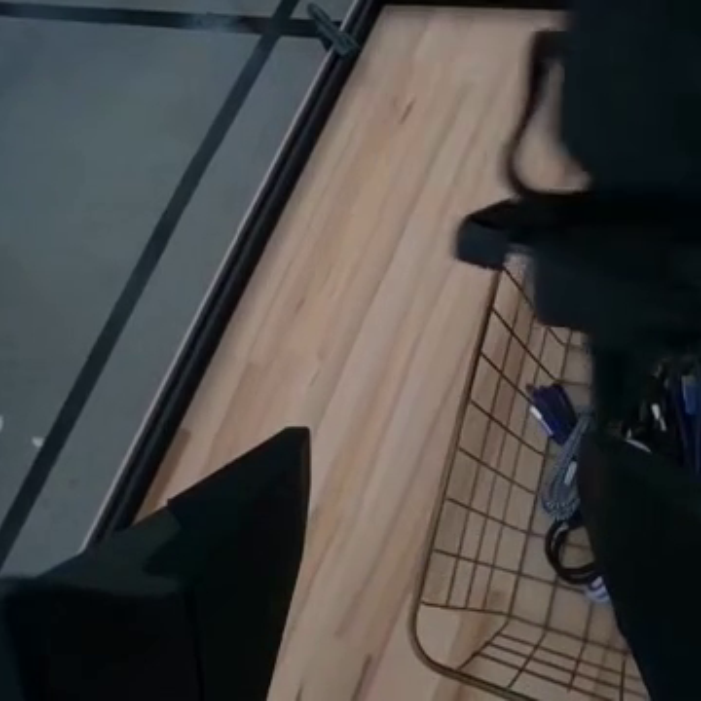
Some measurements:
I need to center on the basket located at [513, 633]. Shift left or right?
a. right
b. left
a. right
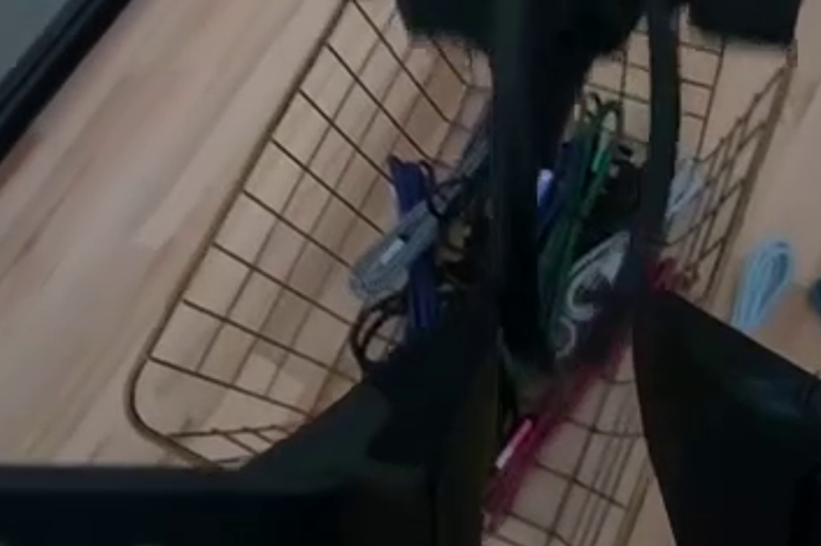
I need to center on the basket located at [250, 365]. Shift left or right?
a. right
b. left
b. left
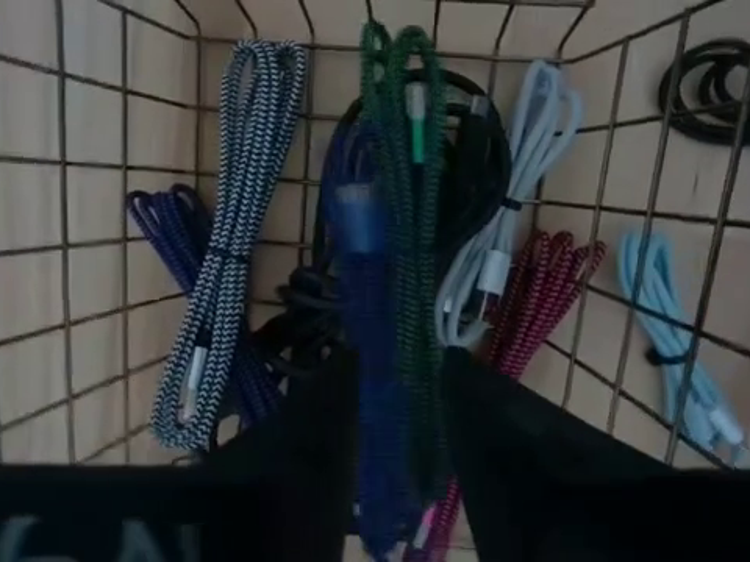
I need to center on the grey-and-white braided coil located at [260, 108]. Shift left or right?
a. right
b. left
b. left
